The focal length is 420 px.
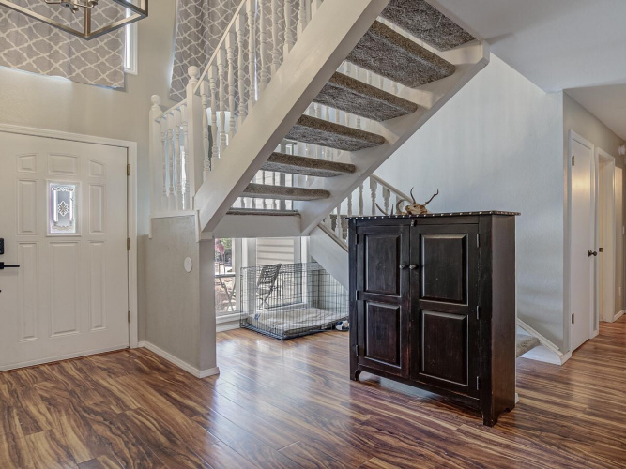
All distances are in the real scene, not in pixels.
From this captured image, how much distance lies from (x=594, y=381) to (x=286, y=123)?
286 centimetres

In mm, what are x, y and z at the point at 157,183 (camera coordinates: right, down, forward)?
(-1436, -472, 3914)

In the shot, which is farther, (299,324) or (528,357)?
(299,324)

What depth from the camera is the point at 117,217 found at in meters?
3.92

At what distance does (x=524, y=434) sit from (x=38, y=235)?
3759 mm

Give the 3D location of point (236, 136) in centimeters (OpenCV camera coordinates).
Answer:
(-50, -65, 281)

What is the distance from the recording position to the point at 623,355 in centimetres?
374

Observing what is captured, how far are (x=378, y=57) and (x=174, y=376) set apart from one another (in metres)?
2.67

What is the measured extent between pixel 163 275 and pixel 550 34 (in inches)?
134

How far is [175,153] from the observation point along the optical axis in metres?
3.55

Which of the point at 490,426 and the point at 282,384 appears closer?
the point at 490,426

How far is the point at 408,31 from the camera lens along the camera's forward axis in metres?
2.55

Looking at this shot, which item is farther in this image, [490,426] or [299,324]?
[299,324]

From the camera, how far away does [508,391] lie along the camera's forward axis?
2.55 meters

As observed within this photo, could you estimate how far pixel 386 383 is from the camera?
3.03m

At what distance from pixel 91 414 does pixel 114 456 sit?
0.60 metres

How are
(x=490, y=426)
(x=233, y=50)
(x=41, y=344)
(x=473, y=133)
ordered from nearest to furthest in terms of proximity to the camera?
(x=490, y=426) → (x=233, y=50) → (x=41, y=344) → (x=473, y=133)

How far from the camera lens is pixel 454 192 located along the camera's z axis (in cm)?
433

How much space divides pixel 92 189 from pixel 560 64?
3.92 m

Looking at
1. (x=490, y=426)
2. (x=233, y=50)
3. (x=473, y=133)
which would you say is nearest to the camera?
(x=490, y=426)

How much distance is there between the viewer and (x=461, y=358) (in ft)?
8.17

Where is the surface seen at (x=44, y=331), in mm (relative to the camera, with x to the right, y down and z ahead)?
(-2243, 811, 3549)

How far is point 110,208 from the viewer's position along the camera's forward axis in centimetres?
387
